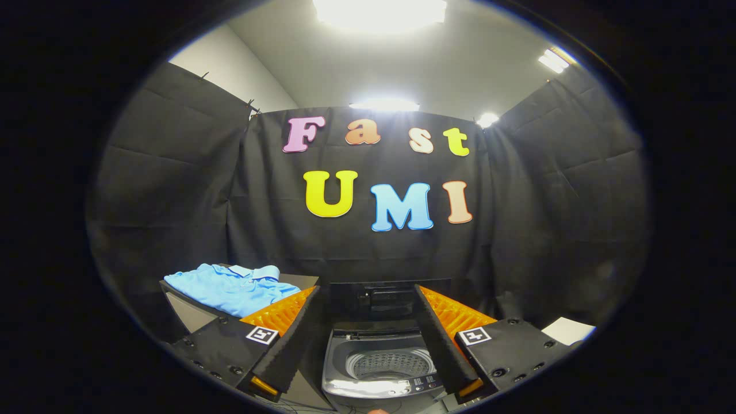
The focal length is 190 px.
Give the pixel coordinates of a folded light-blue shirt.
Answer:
[233,287]

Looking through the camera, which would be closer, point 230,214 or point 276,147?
point 230,214

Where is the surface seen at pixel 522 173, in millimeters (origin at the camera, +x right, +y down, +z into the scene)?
(892, -284, 833)

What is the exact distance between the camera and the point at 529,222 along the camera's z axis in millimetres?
765

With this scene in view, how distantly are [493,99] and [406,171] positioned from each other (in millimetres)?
2534

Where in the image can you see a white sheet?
(568, 330)

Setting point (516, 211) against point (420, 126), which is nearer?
point (516, 211)

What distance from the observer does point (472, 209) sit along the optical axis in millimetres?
1053

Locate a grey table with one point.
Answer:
(192, 313)

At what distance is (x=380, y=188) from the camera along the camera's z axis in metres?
1.06

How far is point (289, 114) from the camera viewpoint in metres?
1.09

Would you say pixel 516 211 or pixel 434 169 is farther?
pixel 434 169

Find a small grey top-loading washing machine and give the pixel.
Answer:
(379, 368)

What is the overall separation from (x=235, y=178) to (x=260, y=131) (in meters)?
0.41

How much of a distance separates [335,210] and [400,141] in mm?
648

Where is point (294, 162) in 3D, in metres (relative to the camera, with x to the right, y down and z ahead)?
(-0.493, -0.374, 1.059)

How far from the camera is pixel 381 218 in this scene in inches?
40.61

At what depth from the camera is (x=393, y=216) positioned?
3.385 ft

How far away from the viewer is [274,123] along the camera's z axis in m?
1.05

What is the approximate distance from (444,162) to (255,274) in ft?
3.89

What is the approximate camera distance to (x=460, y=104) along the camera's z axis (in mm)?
2282
